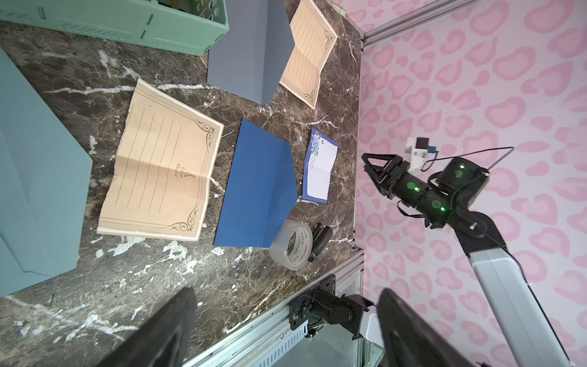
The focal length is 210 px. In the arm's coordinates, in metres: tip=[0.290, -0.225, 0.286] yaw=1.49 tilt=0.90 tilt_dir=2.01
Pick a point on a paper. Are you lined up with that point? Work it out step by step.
Paper: pixel (156, 203)
Going straight down, the gripper lands at: (142, 216)
Offset right in the picture ≈ 0.017 m
Offset up in the picture ≈ 0.014 m
Picture right, in the arm's axes = (cos(yaw), sin(yaw)) = (cos(1.49), sin(1.49)) = (0.081, 0.997)
Picture up, in the arm's axes = (-sin(yaw), cos(yaw)) = (-0.997, 0.081)
Move = offset right × picture right + offset up × picture up = 0.017 × (0.081, 0.997) + 0.014 × (-0.997, 0.081) = (-0.013, 0.018) m
Target = tip + move = (0.290, -0.225) + (-0.013, 0.018) = (0.277, -0.207) m
Distance to move = √((-0.013)² + 0.018²) = 0.022 m
Lined up (within 0.02 m)? 0.022 ≥ 0.02, so no
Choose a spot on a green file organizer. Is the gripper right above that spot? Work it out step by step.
Green file organizer: pixel (184, 29)
Going straight down, the gripper lands at: (142, 216)
Offset right in the picture ≈ 0.039 m
Offset up in the picture ≈ 0.212 m
Picture right, in the arm's axes = (cos(yaw), sin(yaw)) = (cos(1.49), sin(1.49)) = (0.081, 0.997)
Picture up, in the arm's axes = (-sin(yaw), cos(yaw)) = (-0.997, 0.081)
Move = offset right × picture right + offset up × picture up = 0.039 × (0.081, 0.997) + 0.212 × (-0.997, 0.081) = (-0.208, 0.056) m
Target = tip + move = (0.290, -0.225) + (-0.208, 0.056) = (0.082, -0.169) m
Distance to move = √((-0.208)² + 0.056²) = 0.215 m
Lined up (within 0.02 m)? 0.215 ≥ 0.02, so no
